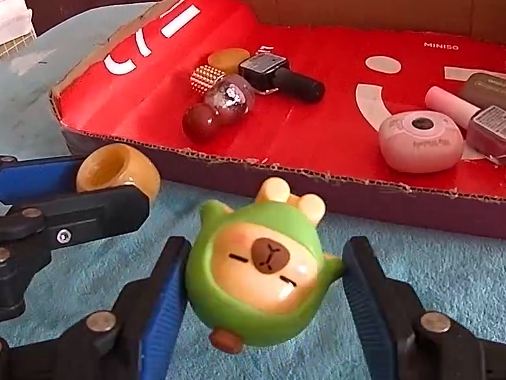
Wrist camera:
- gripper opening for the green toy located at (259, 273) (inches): 1.5
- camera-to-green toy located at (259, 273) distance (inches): 3.7
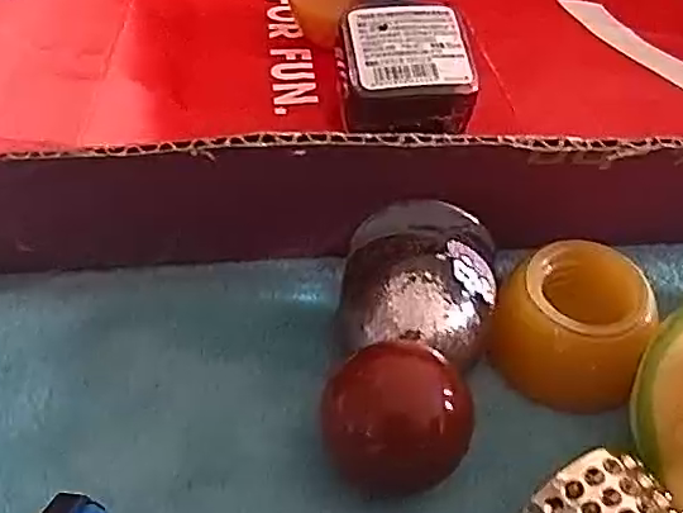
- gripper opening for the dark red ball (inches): 1.0
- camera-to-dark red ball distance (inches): 4.9
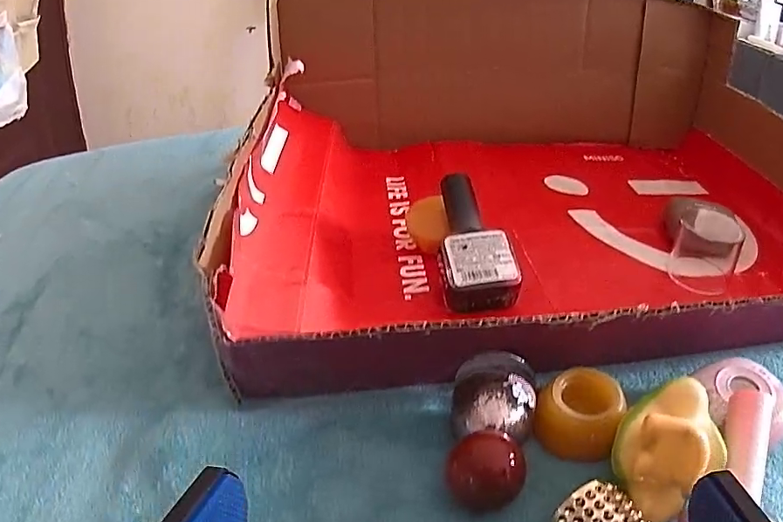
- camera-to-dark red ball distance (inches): 6.3
